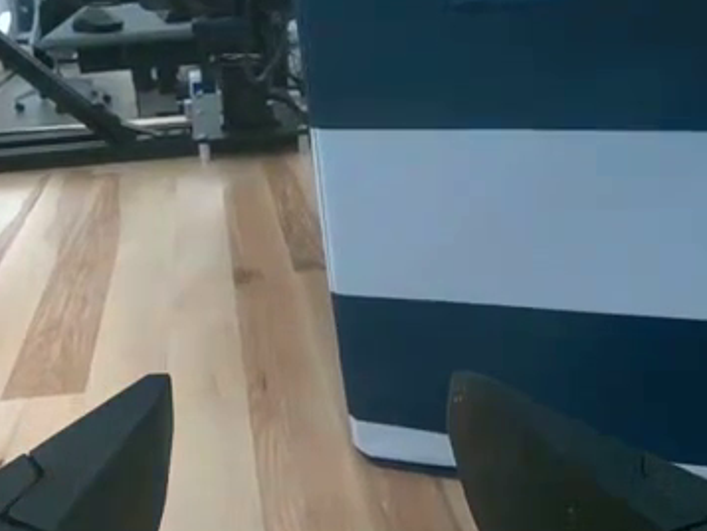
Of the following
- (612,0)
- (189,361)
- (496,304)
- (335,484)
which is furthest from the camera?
(189,361)

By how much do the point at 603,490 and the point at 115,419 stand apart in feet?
0.189

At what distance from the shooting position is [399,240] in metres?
0.233

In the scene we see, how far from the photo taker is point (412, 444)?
286 mm

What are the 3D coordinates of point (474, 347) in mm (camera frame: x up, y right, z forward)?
(-32, 44, 253)

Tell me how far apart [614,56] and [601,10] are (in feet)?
0.044

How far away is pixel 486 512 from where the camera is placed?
95mm

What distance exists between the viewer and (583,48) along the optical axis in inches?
7.56

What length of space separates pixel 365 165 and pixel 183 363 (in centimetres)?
19.6

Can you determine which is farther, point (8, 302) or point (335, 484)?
point (8, 302)

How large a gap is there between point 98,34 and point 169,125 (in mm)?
484

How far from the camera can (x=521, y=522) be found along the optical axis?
0.085 m

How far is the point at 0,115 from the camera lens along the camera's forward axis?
713mm

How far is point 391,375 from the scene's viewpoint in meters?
0.267

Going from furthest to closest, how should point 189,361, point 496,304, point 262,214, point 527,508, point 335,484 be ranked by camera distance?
point 262,214 > point 189,361 > point 335,484 > point 496,304 > point 527,508

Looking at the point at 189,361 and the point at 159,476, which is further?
the point at 189,361

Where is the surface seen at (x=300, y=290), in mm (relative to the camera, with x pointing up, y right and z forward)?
(-17, -38, 437)

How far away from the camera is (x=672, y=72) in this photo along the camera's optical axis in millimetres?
193

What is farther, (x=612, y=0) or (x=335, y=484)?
(x=335, y=484)

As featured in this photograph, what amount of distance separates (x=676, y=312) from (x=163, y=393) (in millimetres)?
195

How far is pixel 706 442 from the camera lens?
0.851ft

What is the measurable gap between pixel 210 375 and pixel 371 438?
107 millimetres

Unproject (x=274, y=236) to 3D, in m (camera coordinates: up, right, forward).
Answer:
(0.023, -0.065, 0.511)
